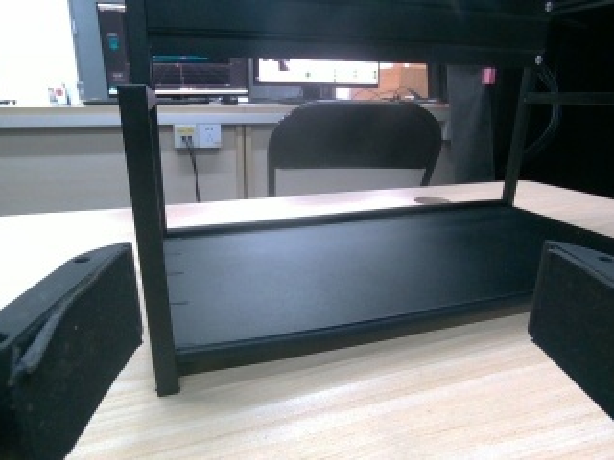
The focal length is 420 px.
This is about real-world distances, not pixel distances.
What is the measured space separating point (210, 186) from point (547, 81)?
1259mm

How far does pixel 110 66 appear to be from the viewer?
1.68 m

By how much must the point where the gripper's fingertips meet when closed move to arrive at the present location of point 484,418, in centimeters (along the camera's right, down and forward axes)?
(6.7, 7.0, 5.9)

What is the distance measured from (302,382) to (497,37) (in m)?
0.37

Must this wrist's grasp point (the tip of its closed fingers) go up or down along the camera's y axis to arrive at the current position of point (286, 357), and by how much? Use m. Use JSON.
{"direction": "down", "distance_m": 0.059}

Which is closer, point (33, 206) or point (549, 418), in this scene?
point (549, 418)

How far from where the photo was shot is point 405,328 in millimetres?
240

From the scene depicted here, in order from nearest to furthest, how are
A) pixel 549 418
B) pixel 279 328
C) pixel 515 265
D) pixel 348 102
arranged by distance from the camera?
pixel 549 418 < pixel 279 328 < pixel 515 265 < pixel 348 102

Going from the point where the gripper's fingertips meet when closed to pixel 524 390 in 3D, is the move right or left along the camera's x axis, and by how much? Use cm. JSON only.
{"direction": "right", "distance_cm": 9.3}

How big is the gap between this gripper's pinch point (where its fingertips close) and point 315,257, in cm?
22.3

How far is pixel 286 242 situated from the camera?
0.37 metres

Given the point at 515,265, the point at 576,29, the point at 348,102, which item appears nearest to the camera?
the point at 515,265

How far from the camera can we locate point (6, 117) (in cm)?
129.7

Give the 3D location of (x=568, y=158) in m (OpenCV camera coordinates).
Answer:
(0.890, -0.245, 1.440)

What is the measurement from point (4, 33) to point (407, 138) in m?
3.27

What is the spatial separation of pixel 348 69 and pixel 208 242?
5.854 ft

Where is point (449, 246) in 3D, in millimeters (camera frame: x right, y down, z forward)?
(125, 14, 369)

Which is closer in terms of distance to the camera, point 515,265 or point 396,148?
point 515,265

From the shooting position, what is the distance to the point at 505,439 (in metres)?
0.16

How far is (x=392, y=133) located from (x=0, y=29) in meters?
3.26

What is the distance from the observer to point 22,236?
416 millimetres

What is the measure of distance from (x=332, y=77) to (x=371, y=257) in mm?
1774

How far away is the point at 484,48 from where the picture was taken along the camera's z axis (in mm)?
392

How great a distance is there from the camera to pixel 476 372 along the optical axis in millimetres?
204

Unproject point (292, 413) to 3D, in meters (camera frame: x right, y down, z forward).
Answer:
(-0.006, 0.077, 0.175)

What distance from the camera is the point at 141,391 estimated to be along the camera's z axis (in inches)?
7.39

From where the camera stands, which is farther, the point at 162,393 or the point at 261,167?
the point at 261,167
